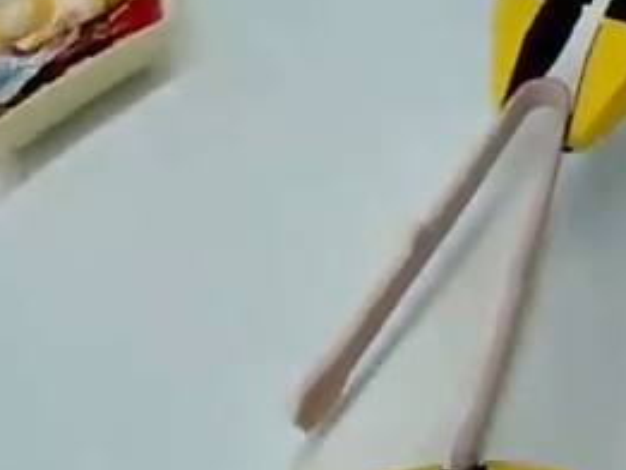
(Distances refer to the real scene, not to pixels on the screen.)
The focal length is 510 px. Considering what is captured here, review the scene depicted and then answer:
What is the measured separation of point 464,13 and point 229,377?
266 millimetres

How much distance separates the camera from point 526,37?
15.9cm

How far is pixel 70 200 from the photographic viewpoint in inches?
8.40

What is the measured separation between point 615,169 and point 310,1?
0.22 meters

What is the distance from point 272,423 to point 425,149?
13.3cm

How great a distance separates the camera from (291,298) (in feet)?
0.57

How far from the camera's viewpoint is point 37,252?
0.20 meters

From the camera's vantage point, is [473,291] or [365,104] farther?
[365,104]

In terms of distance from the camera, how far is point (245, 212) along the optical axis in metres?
0.20

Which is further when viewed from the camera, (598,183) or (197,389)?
(598,183)

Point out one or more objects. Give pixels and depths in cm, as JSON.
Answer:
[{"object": "white table", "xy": [32, 380], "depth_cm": 16.0}, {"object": "pale tray", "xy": [56, 101], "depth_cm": 22.8}]

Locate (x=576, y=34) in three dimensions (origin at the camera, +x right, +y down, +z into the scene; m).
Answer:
(0.169, -0.137, 0.288)

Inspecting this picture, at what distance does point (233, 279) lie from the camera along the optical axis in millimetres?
181

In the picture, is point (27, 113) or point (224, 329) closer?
point (224, 329)

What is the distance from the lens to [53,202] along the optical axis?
21.4 cm

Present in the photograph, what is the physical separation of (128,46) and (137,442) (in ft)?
0.62

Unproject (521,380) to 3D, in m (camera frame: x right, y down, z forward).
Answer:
(0.065, 0.047, 0.148)

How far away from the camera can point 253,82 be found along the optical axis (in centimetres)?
25.7
